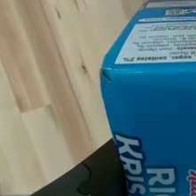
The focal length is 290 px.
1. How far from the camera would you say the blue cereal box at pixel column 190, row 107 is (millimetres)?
62mm
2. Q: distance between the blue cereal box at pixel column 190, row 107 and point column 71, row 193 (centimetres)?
3.1cm
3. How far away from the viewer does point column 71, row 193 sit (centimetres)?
6.1cm
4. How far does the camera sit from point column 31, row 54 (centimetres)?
40.4cm
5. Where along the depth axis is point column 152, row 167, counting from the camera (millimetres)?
72mm
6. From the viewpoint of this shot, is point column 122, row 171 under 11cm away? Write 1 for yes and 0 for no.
1
